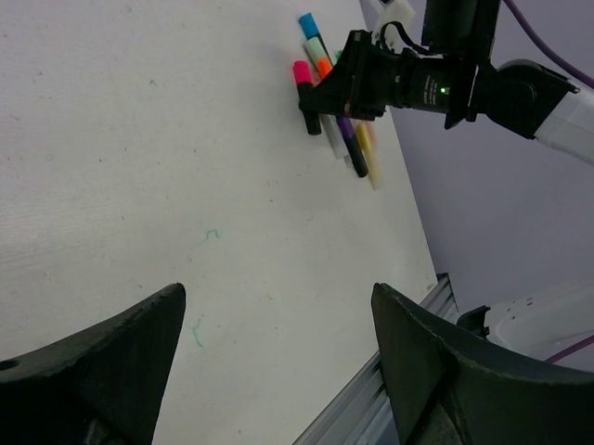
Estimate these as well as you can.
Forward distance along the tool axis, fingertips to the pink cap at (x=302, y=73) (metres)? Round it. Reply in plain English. The axial distance from the jaws to the pink cap at (x=302, y=73) is 0.41 m.
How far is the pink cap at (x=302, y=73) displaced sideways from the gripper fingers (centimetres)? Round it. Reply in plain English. The side-to-side move that centers the gripper on the pink cap at (x=302, y=73) is 1 cm right.
